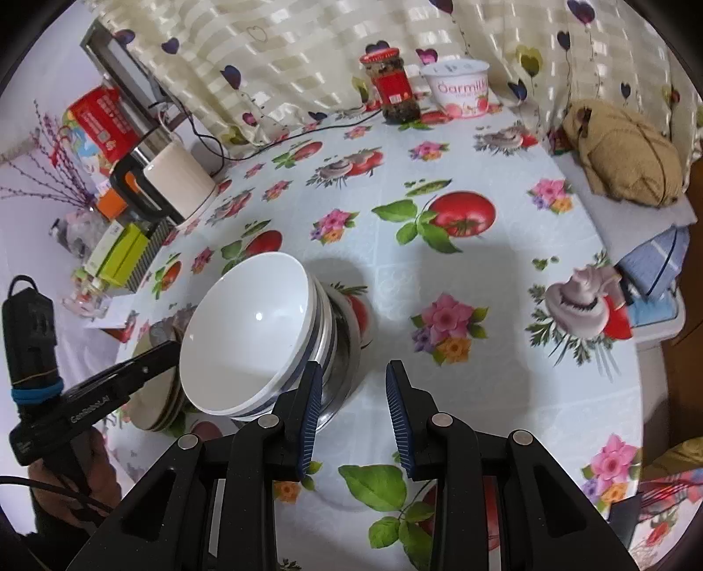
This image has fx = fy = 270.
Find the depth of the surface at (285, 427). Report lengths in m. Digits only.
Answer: 0.077
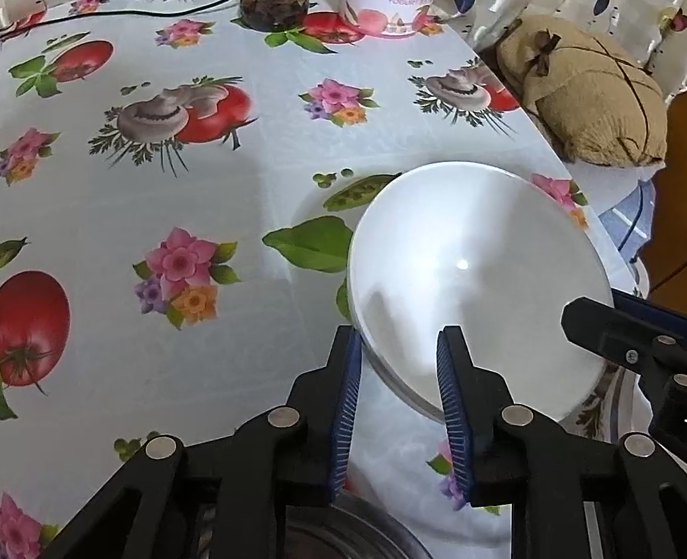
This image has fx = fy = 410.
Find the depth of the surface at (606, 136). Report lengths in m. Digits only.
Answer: 0.419
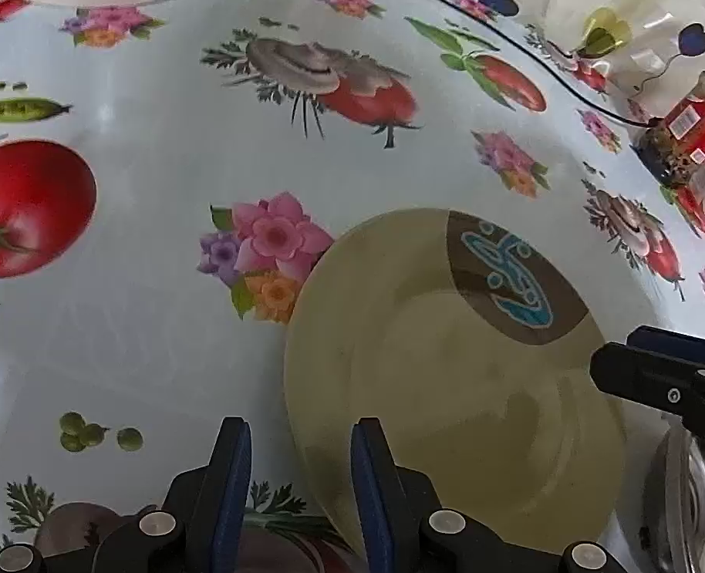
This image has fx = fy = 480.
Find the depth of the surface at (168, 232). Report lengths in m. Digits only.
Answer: 0.160
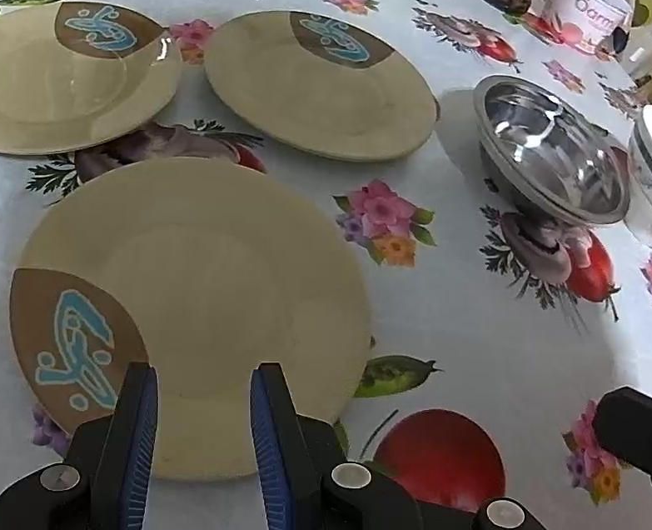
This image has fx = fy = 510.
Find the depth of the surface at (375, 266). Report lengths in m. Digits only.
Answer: 0.252
